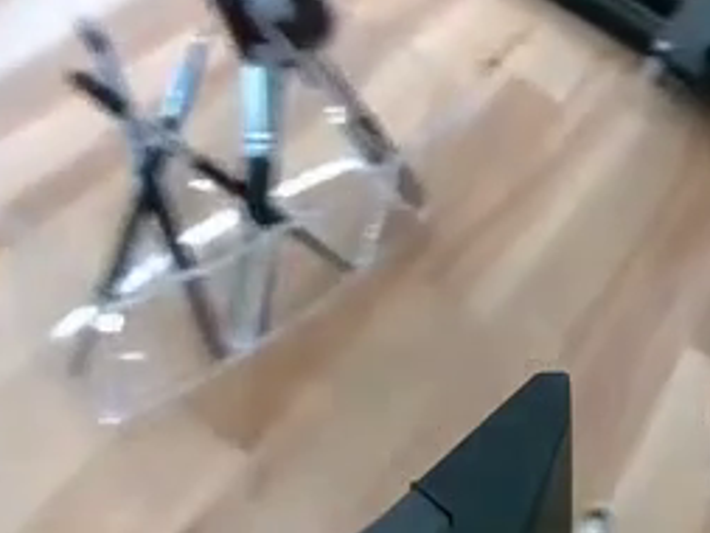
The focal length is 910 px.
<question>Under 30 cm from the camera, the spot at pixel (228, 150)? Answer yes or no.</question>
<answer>No.</answer>
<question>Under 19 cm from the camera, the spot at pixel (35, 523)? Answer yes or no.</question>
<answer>No.</answer>
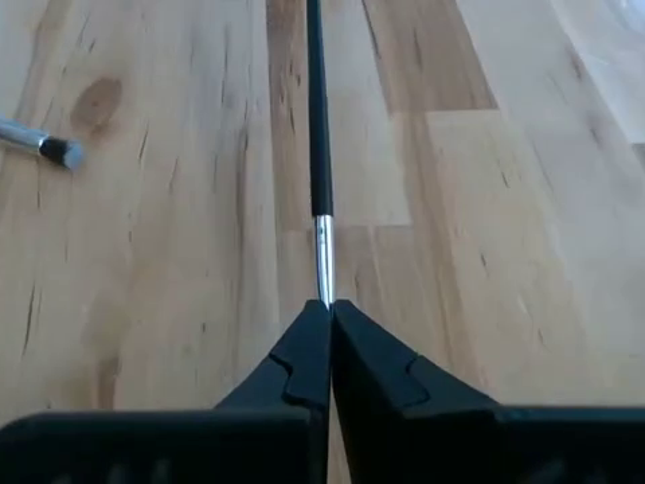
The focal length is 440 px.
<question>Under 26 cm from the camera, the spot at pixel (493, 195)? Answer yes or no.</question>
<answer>Yes.</answer>
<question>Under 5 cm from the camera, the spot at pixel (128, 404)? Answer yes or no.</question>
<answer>No.</answer>
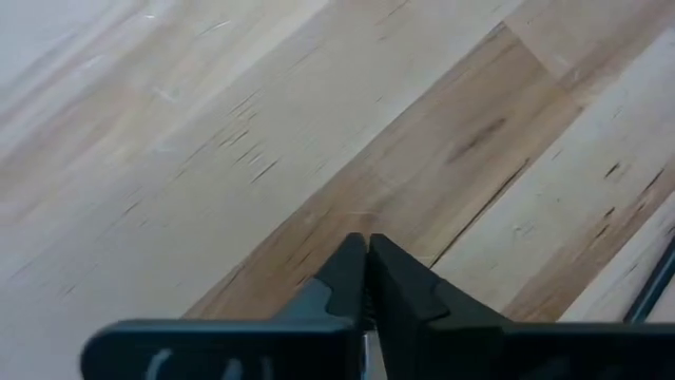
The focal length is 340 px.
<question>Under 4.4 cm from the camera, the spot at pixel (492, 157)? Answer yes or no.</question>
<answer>No.</answer>
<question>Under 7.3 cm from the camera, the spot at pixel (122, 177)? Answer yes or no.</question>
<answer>No.</answer>
